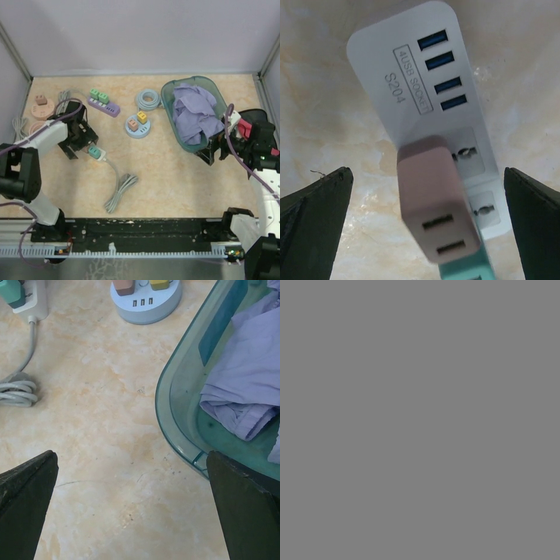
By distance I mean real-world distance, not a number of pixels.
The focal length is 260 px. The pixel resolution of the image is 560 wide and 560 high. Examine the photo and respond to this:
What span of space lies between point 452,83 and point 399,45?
0.030 m

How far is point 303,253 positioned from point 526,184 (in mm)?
92

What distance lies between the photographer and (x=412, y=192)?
106 millimetres

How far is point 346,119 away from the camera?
0.530 feet

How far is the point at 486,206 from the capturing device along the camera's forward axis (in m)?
0.168

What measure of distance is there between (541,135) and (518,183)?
0.236 feet

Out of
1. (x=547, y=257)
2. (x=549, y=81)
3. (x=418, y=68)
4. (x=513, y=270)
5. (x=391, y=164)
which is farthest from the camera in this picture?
(x=513, y=270)

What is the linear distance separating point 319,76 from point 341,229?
8.3 cm

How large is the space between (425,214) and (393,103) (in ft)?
0.176

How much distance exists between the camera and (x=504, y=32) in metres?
0.140

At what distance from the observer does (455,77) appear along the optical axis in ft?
0.394

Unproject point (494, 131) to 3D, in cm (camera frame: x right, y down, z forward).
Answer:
(5.0, -0.6, 17.4)

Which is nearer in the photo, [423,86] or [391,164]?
[423,86]

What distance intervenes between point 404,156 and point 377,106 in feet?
0.089

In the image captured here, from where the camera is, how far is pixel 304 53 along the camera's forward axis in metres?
0.139

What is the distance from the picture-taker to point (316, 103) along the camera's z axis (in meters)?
0.154

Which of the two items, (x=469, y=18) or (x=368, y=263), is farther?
(x=368, y=263)

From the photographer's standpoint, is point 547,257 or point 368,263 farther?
point 368,263

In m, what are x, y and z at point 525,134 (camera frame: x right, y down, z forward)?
(0.072, -0.004, 0.177)

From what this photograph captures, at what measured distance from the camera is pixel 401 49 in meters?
0.112

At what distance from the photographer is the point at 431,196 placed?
0.335 ft

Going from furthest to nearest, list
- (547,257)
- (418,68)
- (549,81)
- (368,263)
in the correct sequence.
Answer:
(368,263) → (549,81) → (418,68) → (547,257)

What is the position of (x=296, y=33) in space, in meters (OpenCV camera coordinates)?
(-0.062, -0.054, 0.134)
